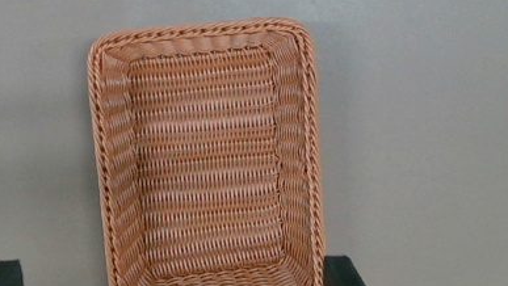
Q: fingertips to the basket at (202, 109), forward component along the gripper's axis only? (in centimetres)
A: That'd be 44.2 cm.
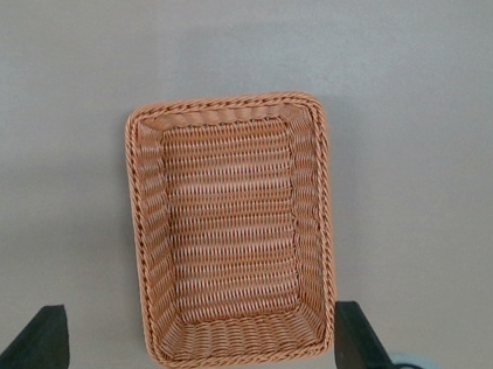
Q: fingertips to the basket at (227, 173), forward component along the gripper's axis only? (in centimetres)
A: That'd be 44.3 cm.
